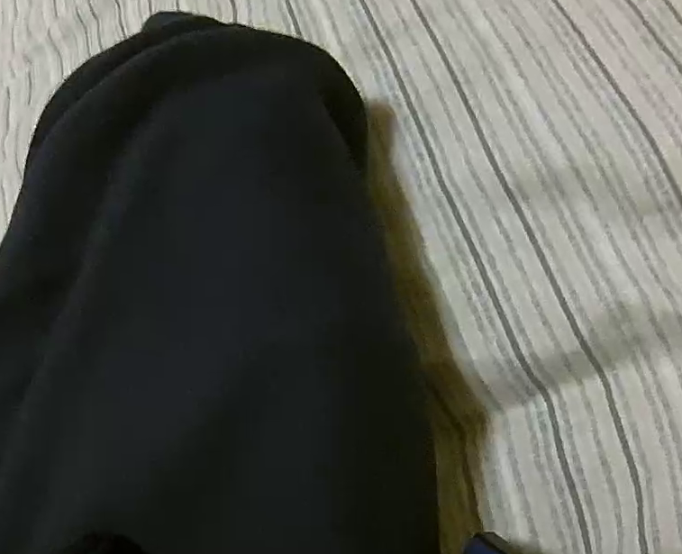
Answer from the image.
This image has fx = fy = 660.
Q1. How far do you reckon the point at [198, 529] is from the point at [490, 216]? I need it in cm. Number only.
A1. 10.4

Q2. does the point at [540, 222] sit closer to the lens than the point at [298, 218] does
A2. No

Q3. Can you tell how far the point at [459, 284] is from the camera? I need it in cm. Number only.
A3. 16.7

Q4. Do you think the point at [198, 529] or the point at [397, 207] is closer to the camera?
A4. point at [198, 529]

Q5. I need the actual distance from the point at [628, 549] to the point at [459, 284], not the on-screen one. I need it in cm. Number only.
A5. 7.6

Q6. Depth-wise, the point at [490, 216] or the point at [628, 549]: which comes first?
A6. point at [628, 549]

